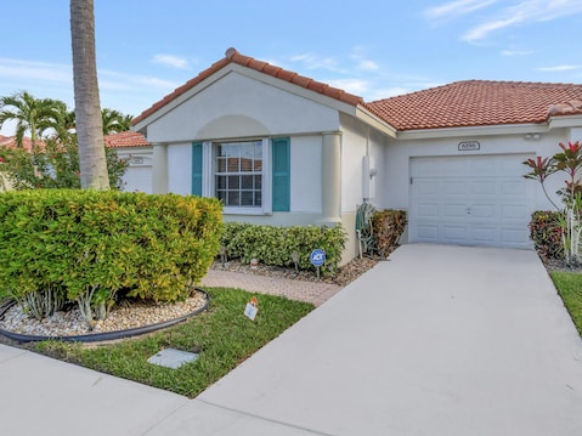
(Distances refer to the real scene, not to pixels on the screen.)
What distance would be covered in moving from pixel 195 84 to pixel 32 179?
5.20m

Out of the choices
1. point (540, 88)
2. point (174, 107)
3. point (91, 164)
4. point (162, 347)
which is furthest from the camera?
point (540, 88)

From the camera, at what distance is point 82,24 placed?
232 inches

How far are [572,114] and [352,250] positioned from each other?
601cm

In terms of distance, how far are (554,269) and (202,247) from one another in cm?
723

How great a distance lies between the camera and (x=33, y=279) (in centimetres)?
453

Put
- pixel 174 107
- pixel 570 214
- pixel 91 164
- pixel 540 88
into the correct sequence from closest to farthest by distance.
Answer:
pixel 91 164, pixel 570 214, pixel 174 107, pixel 540 88

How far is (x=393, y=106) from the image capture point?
1301cm

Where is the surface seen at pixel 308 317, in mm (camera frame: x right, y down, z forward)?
(248, 1337, 5054)

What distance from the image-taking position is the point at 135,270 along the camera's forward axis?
15.2 feet

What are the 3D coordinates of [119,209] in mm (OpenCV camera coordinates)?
(-1972, -107, 4492)

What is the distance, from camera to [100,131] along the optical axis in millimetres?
6088

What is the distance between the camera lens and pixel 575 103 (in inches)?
332

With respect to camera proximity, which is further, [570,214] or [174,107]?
[174,107]

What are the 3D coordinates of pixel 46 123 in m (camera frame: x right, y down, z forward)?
(-15.32, -6.04, 24.56)

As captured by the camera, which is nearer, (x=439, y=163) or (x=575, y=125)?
(x=575, y=125)

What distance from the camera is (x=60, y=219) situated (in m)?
4.33

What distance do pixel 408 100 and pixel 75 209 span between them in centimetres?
1229

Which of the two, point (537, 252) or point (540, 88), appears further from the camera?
point (540, 88)

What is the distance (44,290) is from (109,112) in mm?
25111

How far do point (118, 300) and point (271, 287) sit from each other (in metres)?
2.42

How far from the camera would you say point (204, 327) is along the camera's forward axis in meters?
4.65

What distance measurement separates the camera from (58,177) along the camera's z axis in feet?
34.0
